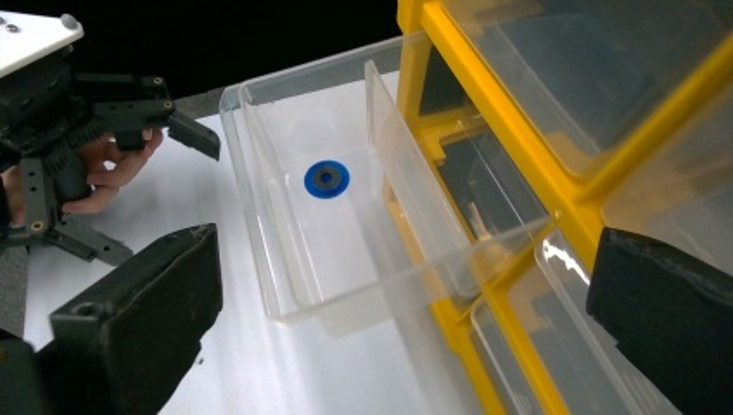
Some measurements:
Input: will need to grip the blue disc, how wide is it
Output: 2.8 centimetres
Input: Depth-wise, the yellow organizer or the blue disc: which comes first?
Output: the yellow organizer
